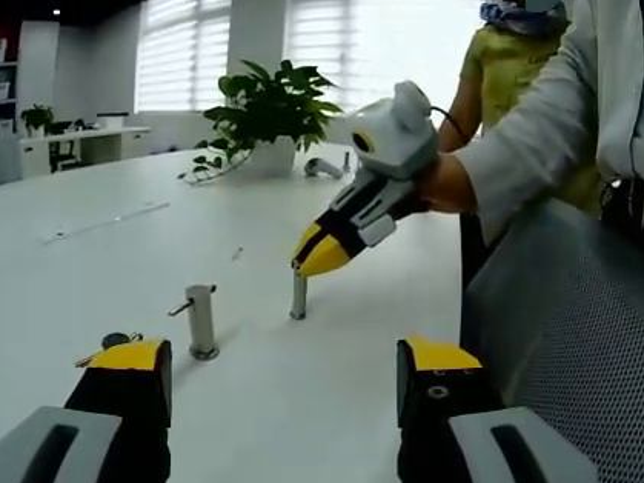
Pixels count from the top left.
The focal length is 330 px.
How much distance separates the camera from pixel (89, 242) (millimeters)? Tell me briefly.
That's 410 mm.
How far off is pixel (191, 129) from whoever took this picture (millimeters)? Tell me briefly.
3203 mm.
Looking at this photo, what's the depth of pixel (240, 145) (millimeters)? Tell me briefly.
It's roughly 862 mm from the lens.
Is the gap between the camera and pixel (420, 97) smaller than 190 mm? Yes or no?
no
